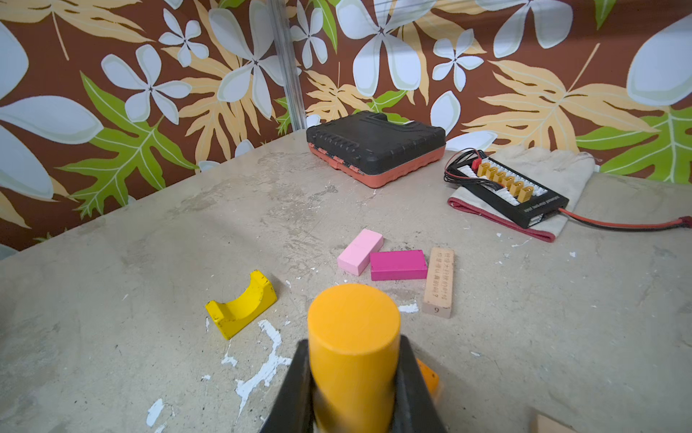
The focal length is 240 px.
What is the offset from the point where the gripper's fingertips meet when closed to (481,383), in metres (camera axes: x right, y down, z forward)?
(0.104, 0.068, 0.089)

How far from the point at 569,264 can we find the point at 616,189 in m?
0.197

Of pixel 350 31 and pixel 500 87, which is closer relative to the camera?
pixel 500 87

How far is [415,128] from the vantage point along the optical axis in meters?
0.482

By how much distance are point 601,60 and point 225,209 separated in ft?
2.094

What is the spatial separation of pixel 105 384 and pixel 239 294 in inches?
4.94

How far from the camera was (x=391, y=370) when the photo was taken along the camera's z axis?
0.231 ft

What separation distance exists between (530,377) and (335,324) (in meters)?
0.198

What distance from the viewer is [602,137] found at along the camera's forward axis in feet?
1.314

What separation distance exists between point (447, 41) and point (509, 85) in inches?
5.62

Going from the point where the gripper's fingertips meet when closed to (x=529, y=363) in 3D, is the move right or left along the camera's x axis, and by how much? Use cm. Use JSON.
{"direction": "right", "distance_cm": 14.5}

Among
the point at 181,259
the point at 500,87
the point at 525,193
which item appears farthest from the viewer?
the point at 500,87

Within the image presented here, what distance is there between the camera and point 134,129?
1.691 ft

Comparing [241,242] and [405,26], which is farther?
[405,26]

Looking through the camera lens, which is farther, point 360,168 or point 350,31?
point 350,31

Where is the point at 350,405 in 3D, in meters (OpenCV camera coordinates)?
(0.001, 0.050, 0.069)

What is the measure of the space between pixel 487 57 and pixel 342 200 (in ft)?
1.201

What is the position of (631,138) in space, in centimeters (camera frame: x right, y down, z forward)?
(44.7, -11.4, 37.9)

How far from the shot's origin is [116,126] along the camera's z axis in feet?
1.617

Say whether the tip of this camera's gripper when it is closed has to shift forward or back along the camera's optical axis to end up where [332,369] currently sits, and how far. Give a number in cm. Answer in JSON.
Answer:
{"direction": "back", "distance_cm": 2.7}

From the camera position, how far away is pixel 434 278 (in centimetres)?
24.6

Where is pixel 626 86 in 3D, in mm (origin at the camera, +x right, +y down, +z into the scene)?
(416, -180, 360)

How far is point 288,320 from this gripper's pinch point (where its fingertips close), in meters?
0.168

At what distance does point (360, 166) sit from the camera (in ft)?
1.382

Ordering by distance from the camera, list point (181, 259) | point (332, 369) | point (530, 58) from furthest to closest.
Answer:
point (530, 58) > point (181, 259) > point (332, 369)

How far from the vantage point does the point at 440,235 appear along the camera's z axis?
1.037ft

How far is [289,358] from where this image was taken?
0.215 metres
